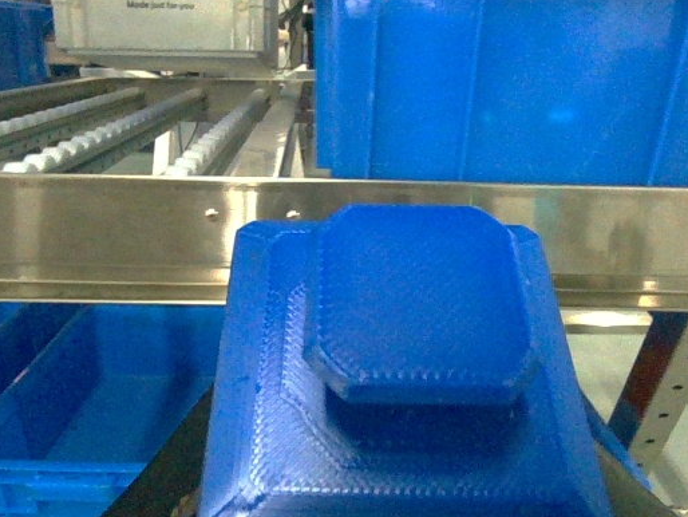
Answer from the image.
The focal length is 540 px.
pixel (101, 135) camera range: 66.8 cm.
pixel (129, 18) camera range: 98.3 cm.
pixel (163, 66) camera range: 104.2 cm.
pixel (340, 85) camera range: 35.3 cm.
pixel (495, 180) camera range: 38.3 cm.
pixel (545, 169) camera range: 38.2 cm.
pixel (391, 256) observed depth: 6.6 cm.
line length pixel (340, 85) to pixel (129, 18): 81.2 cm.
